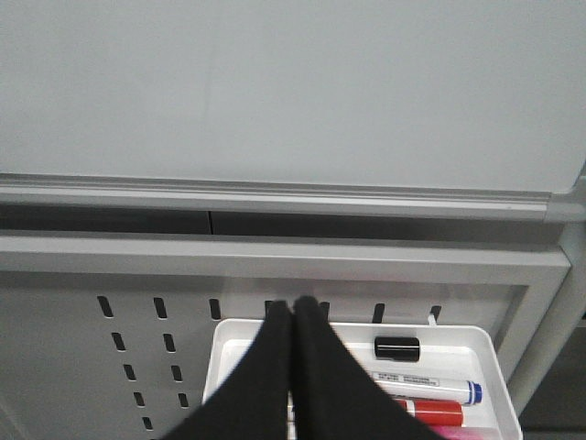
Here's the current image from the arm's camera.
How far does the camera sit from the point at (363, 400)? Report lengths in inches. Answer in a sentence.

In this image, the depth of the point at (363, 400) is roughly 2.8 in.

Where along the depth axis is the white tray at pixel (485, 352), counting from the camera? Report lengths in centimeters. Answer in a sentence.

In this image, the depth of the white tray at pixel (485, 352) is roughly 32.7 cm.

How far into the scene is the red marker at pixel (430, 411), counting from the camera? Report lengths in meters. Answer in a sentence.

Along the camera's viewing axis, the red marker at pixel (430, 411) is 0.290 m out.

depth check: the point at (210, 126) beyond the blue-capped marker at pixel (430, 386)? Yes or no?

No

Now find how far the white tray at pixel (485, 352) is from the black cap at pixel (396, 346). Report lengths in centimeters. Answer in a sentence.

distance from the black cap at pixel (396, 346) to the white tray at pixel (485, 352) is roughly 6.3 cm

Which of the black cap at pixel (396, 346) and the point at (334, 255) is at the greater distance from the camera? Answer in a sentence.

Of the black cap at pixel (396, 346) and the point at (334, 255), the one sitting further away is the black cap at pixel (396, 346).

